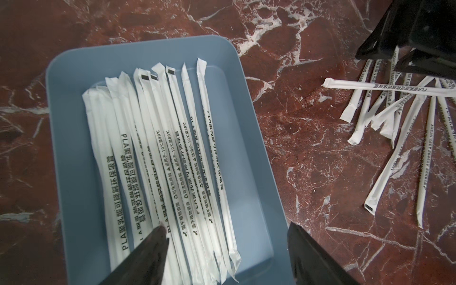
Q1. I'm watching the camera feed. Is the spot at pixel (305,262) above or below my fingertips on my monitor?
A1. below

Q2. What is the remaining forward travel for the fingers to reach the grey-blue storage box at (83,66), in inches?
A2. 4.6

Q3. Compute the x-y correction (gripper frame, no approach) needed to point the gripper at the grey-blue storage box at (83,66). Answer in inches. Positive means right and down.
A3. (-5.8, -3.1)

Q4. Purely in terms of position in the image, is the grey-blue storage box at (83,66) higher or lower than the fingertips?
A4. higher

